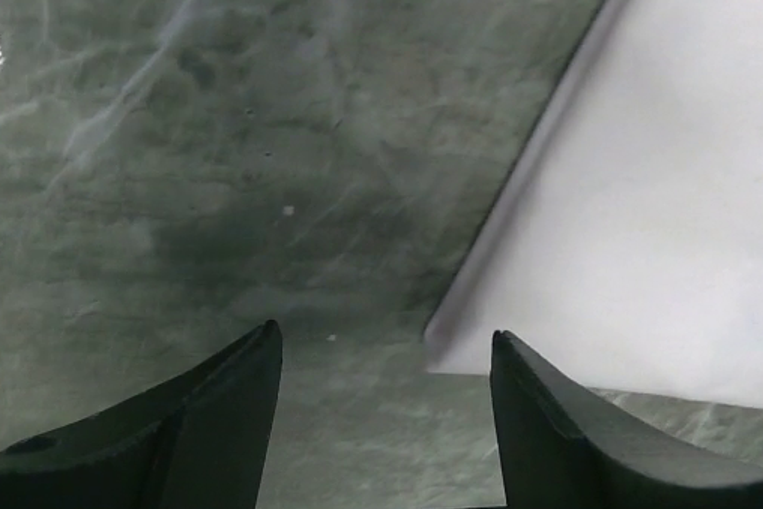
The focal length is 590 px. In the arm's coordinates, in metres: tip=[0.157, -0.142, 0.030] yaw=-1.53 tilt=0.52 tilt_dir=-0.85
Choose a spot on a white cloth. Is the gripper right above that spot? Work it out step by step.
White cloth: at (685, 240)
Where the gripper would land: (354, 293)
Gap right in the image ≈ 0.112 m
Gap up in the image ≈ -0.001 m
Image right, in the arm's axes = (cos(yaw), sin(yaw)) = (cos(-1.53), sin(-1.53)) = (0.041, -0.999)
Image up, in the arm's axes = (-sin(yaw), cos(yaw)) = (0.999, 0.041)
Move = gap right · image right + gap up · image up = 0.112 · (0.041, -0.999) + (-0.001) · (0.999, 0.041) = (0.004, -0.112) m
New position = tip + move = (0.157, -0.142) + (0.004, -0.112) = (0.161, -0.254) m
Length of the move = √(0.004² + (-0.112)²) = 0.112 m
Lined up (within 0.02 m)? 0.112 ≥ 0.02, so no
